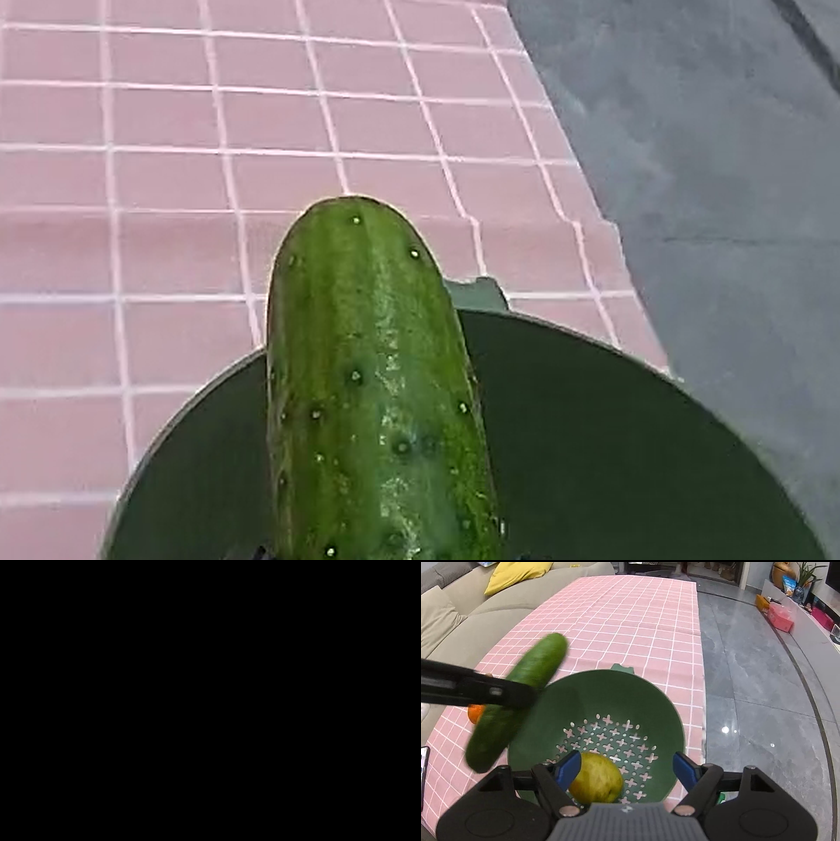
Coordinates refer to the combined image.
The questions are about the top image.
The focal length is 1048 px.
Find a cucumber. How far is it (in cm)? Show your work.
Position in the image: (388, 542)
Edges: (275, 537), (502, 528)
Size in pixels = sqrt((502 - 275)^2 + (537 - 528)^2) = 227 px
True size ≈ 3.2 cm
Depth = focal length * true size / size in pixels = 1048 * 3.2 / 227 = 14.8 cm
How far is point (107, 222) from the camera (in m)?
0.365
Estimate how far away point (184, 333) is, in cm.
34.7
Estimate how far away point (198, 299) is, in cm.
35.6
